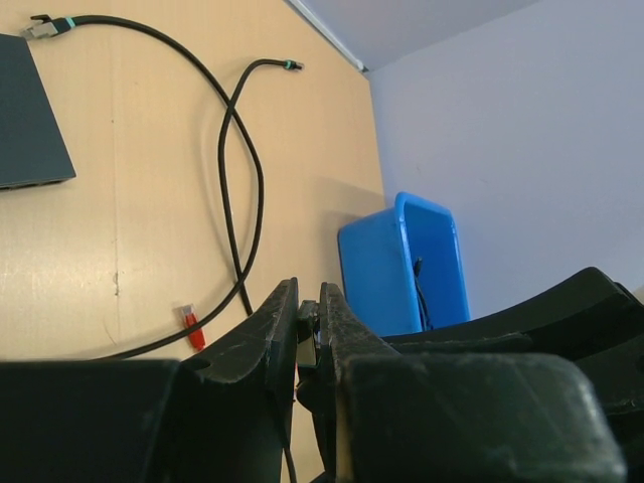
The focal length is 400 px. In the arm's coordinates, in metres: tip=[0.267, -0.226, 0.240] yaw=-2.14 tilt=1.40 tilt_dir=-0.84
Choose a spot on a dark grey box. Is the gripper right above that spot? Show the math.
Dark grey box: pixel (34, 156)
Going straight down, the gripper lands at: (33, 337)
Offset right in the picture ≈ -0.037 m
Offset up in the picture ≈ 0.114 m
Picture right, in the arm's axes = (cos(yaw), sin(yaw)) = (cos(-2.14), sin(-2.14)) = (-0.539, -0.842)
Picture up, in the arm's axes = (-sin(yaw), cos(yaw)) = (0.842, -0.539)
Move = offset right × picture right + offset up × picture up = -0.037 × (-0.539, -0.842) + 0.114 × (0.842, -0.539) = (0.116, -0.030) m
Target = tip + move = (0.267, -0.226) + (0.116, -0.030) = (0.383, -0.256) m
Distance to move = √(0.116² + (-0.030)²) = 0.120 m
Lined up (within 0.02 m)? 0.120 ≥ 0.02, so no
